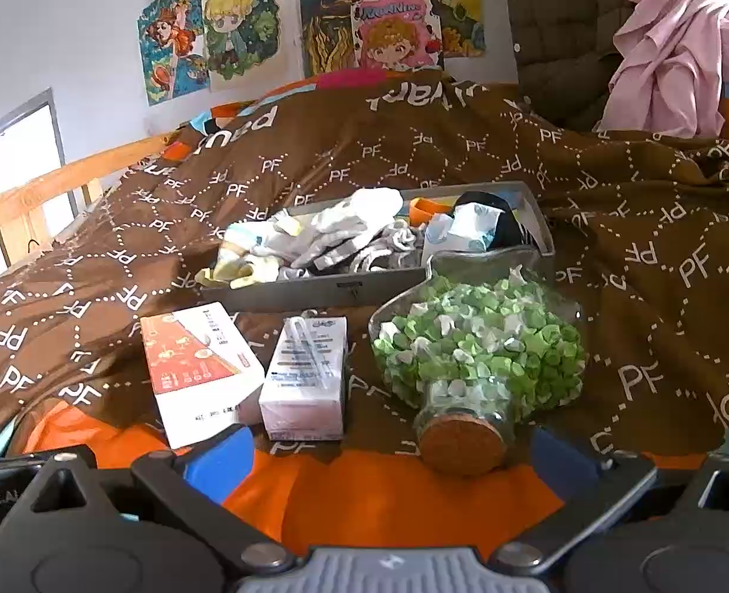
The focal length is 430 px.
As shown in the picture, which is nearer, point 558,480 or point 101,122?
point 558,480

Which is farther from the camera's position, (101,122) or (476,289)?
(101,122)

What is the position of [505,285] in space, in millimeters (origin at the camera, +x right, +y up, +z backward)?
(103, 9, -309)

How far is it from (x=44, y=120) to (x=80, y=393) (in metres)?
1.69

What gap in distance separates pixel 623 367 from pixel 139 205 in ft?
2.24

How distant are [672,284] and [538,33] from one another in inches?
29.61

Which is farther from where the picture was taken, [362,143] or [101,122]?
[101,122]

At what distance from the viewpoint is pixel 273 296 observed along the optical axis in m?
0.42

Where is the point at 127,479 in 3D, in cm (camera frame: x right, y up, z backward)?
(-5.2, -3.8, -7.8)

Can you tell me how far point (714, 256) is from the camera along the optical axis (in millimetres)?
250

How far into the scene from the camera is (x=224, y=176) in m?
0.73

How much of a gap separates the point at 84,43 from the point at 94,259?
133.9cm

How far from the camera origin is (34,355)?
33.4 cm

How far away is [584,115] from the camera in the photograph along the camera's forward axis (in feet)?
2.33

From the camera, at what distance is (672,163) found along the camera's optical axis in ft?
1.15

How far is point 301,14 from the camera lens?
1098mm

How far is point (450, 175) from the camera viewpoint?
2.064 feet

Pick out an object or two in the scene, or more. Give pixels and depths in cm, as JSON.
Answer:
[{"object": "grey tray", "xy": [294, 297], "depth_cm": 41.3}, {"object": "small white carton", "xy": [308, 379], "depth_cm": 28.6}, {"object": "orange-and-white box", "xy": [194, 367], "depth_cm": 28.1}, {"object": "pink garment", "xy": [699, 44], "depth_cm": 36.6}]
